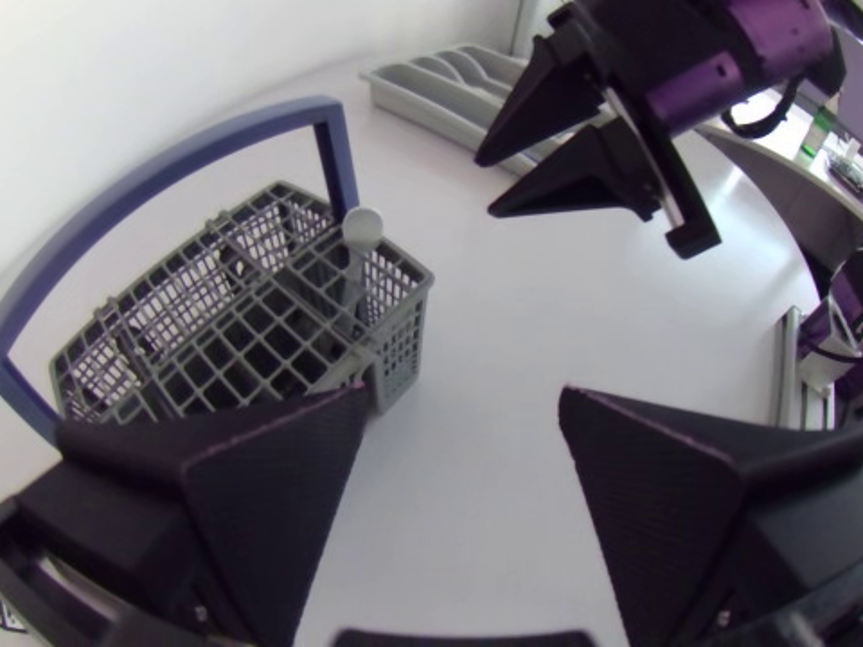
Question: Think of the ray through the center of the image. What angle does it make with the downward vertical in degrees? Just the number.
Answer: 34

